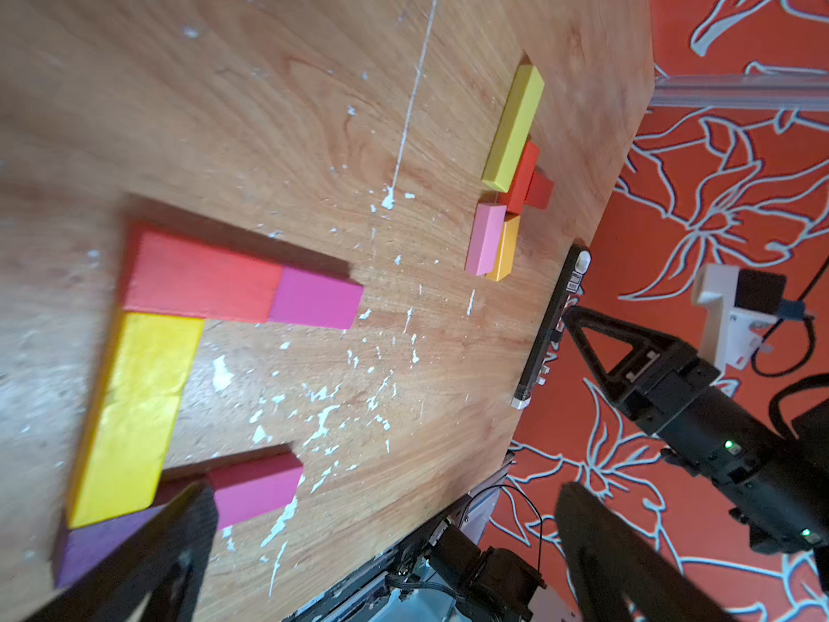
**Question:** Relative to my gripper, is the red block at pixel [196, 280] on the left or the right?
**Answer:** Left.

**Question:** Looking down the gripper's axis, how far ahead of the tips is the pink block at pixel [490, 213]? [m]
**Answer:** 0.240 meters.

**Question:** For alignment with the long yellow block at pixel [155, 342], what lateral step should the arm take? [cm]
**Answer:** Left: 9.2 centimeters.

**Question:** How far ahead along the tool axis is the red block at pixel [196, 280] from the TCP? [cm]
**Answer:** 7.0 centimeters.

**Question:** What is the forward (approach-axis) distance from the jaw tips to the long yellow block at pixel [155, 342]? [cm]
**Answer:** 5.6 centimeters.

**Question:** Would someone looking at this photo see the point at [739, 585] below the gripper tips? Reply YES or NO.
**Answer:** YES.

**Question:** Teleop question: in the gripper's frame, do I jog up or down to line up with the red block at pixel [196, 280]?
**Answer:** Up.

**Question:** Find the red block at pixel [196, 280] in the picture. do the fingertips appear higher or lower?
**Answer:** Lower.

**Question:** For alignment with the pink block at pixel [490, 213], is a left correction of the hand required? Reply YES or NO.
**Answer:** NO.

